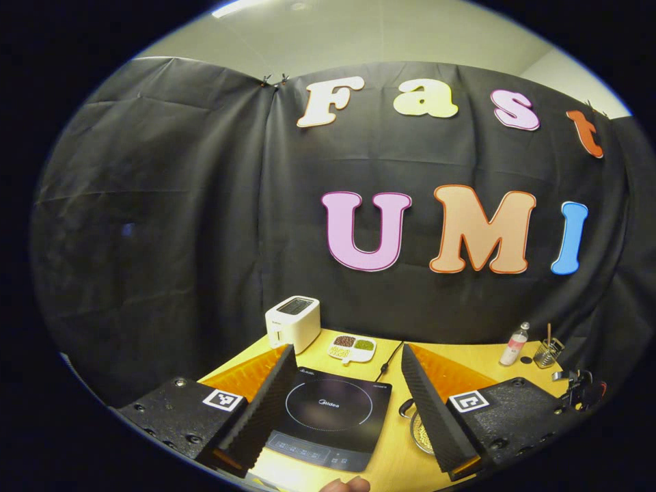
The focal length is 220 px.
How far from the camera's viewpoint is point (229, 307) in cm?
80.8

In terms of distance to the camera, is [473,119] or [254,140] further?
[254,140]

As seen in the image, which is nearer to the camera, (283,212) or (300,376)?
(300,376)

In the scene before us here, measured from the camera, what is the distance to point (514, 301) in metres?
0.529

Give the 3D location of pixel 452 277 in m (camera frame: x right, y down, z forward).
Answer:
(0.399, 0.113, 0.614)

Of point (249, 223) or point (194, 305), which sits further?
point (249, 223)

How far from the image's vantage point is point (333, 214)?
0.747 meters

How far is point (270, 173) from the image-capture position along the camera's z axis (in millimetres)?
851

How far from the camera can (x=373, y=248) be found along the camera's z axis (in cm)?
71.6

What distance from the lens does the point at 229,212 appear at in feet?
2.604

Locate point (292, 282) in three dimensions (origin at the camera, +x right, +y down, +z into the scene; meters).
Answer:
(-0.145, 0.167, 0.867)

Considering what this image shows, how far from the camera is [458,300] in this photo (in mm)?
619

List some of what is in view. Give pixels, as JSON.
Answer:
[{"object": "pot", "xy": [417, 429]}, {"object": "table", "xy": [460, 359]}]

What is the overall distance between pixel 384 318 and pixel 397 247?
0.989 ft

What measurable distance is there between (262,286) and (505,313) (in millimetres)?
993

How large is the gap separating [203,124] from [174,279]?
66.1cm

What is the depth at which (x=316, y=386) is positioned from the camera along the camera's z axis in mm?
436

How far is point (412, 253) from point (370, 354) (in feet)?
1.345
